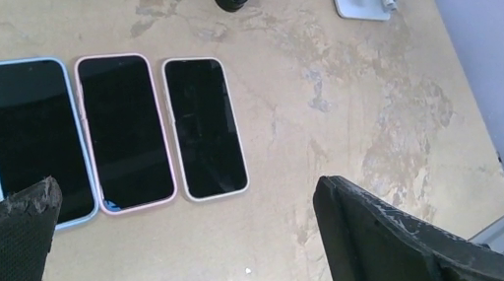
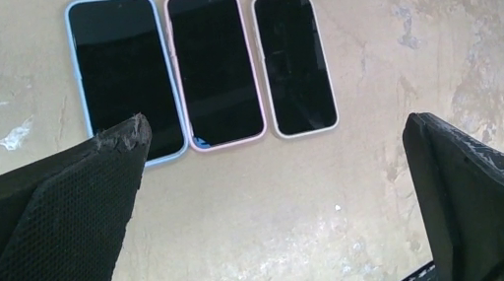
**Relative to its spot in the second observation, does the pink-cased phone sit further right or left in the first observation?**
left

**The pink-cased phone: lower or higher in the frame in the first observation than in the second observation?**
lower

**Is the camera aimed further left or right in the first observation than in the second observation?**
right

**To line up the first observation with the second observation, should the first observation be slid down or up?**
up

